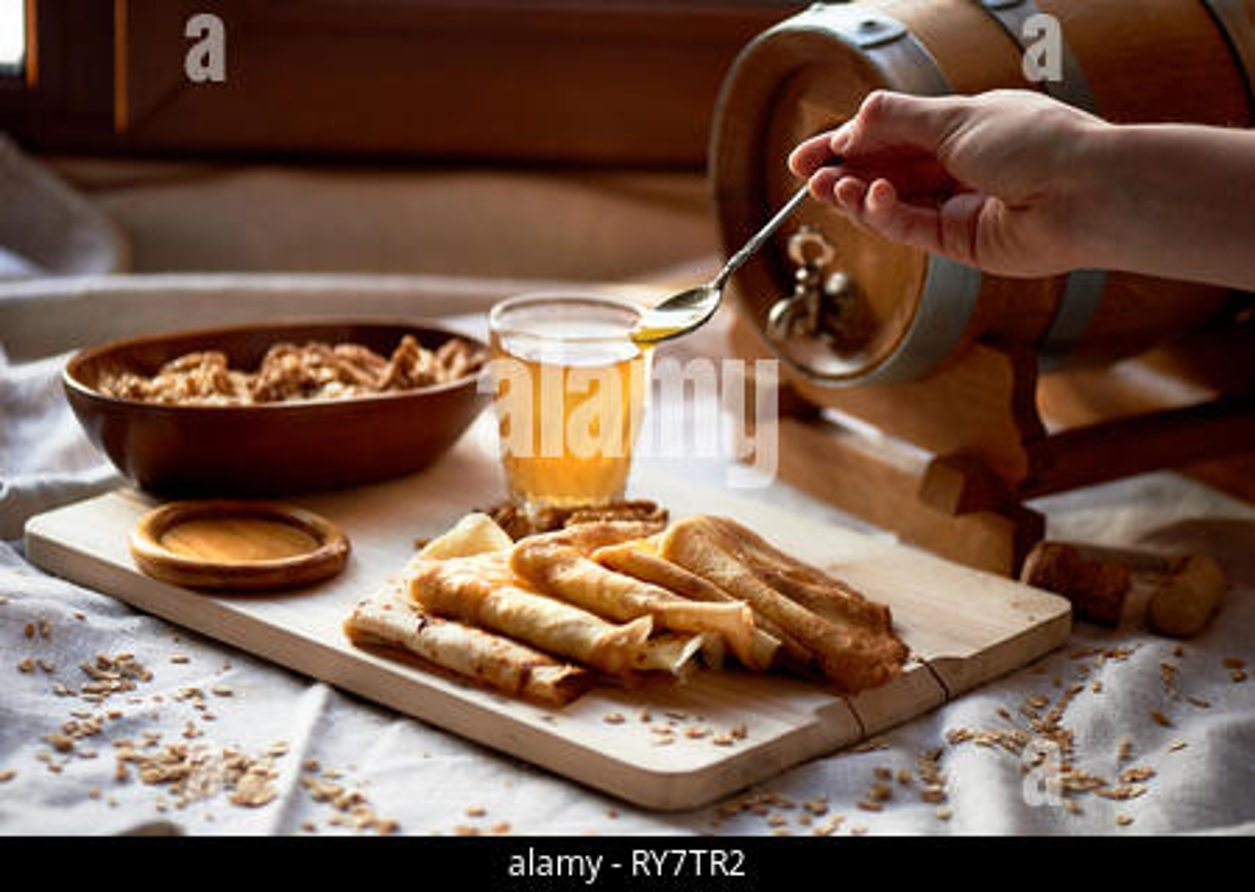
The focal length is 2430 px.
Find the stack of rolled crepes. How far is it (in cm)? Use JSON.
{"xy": [626, 609], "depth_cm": 93.1}
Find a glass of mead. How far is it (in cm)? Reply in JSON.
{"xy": [567, 397], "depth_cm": 106.0}
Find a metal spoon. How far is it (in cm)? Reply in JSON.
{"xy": [709, 291], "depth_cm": 103.5}
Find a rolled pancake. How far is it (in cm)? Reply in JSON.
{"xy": [464, 648], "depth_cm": 92.2}
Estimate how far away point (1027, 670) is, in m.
0.999
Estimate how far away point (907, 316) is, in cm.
106.7
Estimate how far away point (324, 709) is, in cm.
93.5
